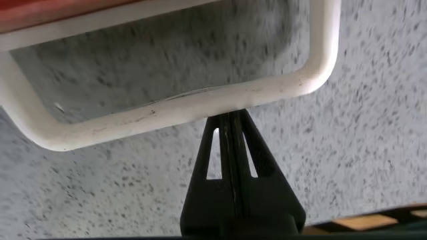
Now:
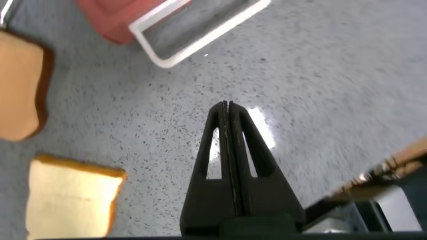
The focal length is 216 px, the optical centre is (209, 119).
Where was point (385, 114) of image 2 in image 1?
[405, 148]
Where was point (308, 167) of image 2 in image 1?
hidden
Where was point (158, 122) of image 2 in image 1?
out of view
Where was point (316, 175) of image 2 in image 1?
hidden
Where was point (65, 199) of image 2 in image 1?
out of view
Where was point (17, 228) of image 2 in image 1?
out of view
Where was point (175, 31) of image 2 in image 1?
out of view
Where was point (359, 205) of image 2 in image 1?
out of view
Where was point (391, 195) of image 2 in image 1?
out of view
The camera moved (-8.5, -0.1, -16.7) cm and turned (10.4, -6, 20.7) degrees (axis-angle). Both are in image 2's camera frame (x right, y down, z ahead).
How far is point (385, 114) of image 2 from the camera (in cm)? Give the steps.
In image 1: (405, 148)
Lens distortion: small
Without the rotation = (405, 148) rotated by (-10.4, 6, -20.7) degrees = (458, 108)
Parallax in x = 458 − 385 = 73 px
Pixels from centre = 458 − 209 = 249 px
Depth = (focal length × move right − pixels from centre × move ahead) ÷ parallax = (216 × (-8.5) − 249 × (-16.7)) ÷ 73 = (-1836 − (-4158.3)) ÷ 73 = 2322.3 ÷ 73 = 31.8 cm
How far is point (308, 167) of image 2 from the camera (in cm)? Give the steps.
In image 1: hidden, so can't triangulate
Depth ≈ 32.7 cm
